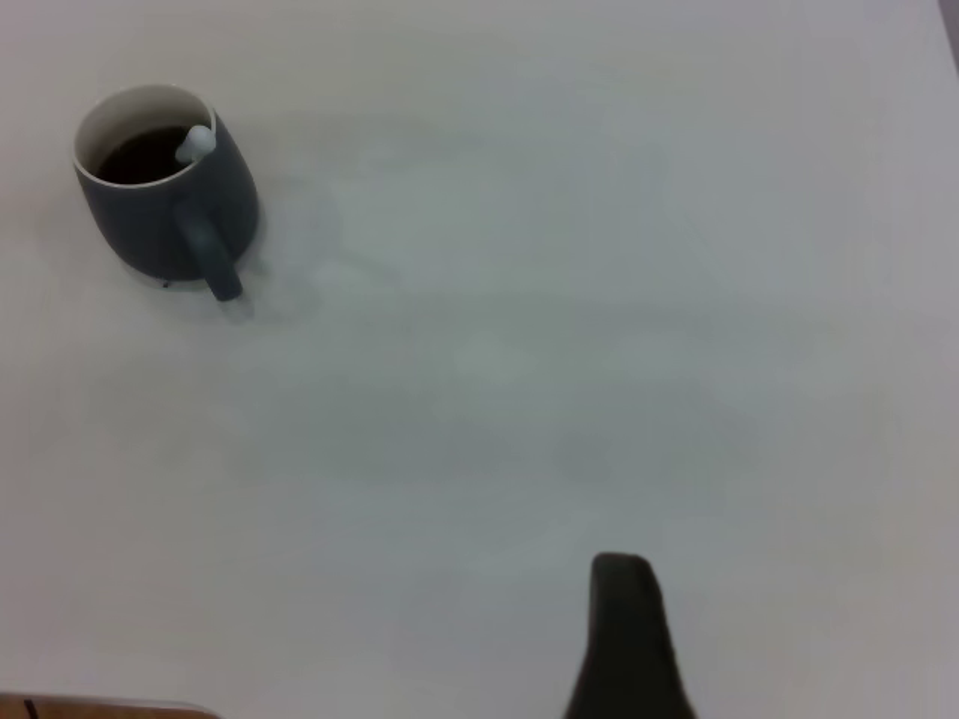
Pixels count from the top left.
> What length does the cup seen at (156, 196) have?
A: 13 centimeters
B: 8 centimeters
A
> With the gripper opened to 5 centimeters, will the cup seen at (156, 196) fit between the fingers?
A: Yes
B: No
B
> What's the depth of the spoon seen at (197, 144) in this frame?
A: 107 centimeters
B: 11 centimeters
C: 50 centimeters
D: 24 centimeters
C
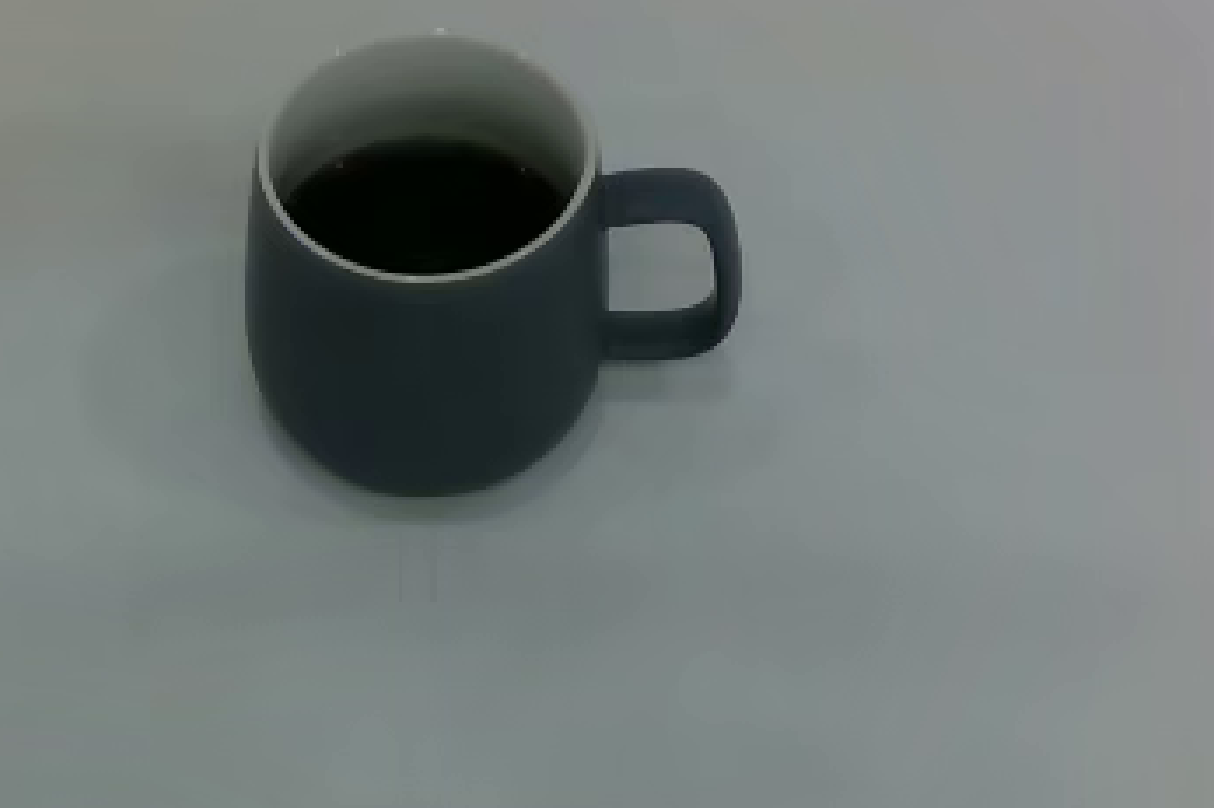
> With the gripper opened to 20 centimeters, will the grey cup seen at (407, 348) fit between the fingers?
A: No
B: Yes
B
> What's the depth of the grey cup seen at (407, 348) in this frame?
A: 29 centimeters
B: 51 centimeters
B
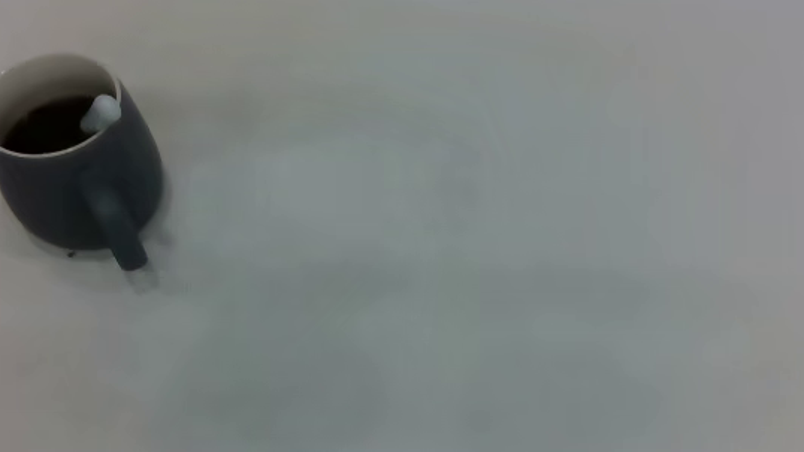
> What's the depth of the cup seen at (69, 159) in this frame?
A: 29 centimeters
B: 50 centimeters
B
